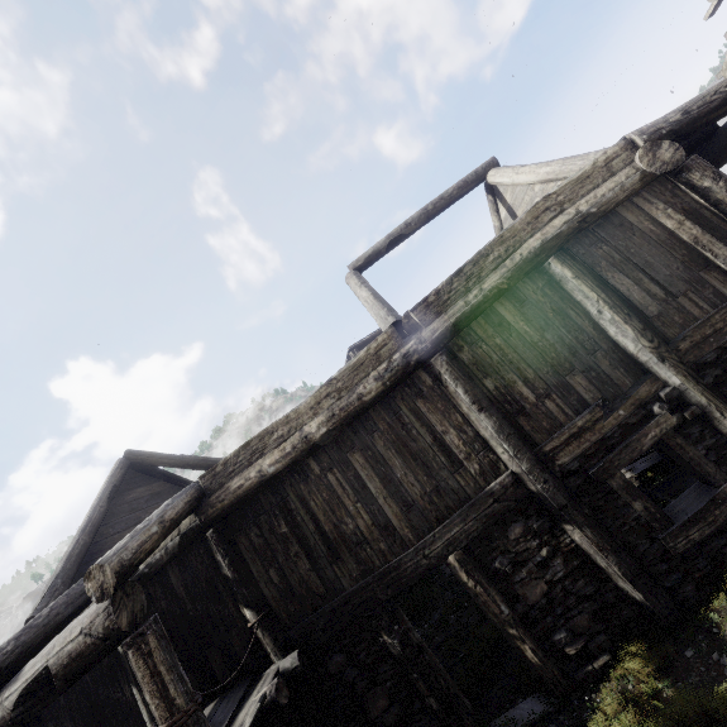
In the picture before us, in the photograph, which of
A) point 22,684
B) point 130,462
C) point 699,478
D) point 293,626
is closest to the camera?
point 22,684

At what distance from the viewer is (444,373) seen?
253 inches

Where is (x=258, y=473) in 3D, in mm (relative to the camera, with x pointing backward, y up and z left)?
(-6840, -1837, 1769)

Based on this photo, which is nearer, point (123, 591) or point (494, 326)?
point (123, 591)

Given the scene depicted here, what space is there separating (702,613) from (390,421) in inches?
185

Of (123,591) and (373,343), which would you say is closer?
(123,591)

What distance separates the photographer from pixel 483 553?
6.11 metres

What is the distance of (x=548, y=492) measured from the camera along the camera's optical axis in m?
5.88

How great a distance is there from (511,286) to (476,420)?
7.18ft

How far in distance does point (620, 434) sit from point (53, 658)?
779 cm

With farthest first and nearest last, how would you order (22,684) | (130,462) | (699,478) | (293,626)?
(130,462) > (293,626) > (699,478) > (22,684)

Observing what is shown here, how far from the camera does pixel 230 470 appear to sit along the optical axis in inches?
277

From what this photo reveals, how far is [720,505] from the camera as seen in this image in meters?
5.52

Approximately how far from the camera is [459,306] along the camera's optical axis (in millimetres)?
6538

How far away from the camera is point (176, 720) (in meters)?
4.44

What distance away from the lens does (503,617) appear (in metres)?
5.91

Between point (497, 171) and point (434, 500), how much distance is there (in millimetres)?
8664

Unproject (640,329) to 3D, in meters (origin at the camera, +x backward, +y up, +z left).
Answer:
(-5.93, 0.50, -4.01)

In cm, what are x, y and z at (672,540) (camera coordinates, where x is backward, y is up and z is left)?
(-558, -236, -412)

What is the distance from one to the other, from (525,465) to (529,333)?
2000 millimetres

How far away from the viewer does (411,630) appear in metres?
6.31

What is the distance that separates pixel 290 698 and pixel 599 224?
28.9 feet
